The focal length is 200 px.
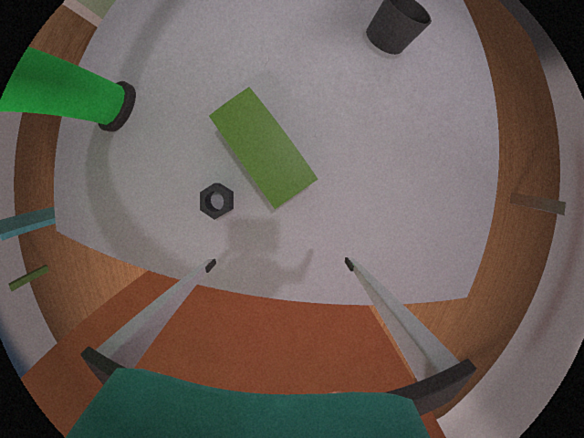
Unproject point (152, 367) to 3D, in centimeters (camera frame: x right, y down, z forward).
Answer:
(-35.3, 37.6, 30.5)

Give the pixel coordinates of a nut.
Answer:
(207,202)

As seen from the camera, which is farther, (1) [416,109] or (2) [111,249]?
(2) [111,249]

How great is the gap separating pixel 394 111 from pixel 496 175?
0.961 ft

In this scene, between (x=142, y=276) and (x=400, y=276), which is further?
(x=142, y=276)

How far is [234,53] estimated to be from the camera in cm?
20.1

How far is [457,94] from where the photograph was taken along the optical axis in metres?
0.213

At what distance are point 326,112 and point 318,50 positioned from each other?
4.10 inches

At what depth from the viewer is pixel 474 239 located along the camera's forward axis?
10.47 inches

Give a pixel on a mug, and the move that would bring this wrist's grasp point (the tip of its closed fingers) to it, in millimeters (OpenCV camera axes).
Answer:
(394, 32), offset (149, -285, 8)

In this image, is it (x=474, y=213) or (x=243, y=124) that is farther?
(x=474, y=213)

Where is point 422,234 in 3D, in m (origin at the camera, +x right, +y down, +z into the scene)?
(0.205, 0.025, 0.259)

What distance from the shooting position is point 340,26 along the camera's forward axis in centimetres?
19.3

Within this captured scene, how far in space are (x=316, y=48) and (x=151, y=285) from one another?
0.921m

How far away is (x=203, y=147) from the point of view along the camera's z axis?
0.227m

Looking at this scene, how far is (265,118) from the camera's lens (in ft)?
0.602

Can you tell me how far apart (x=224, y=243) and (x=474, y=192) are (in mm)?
434

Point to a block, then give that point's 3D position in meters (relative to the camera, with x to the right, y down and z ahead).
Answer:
(263, 147), at (-0.029, -0.073, 0.189)

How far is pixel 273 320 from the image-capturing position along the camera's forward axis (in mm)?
630

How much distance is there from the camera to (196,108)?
0.708ft
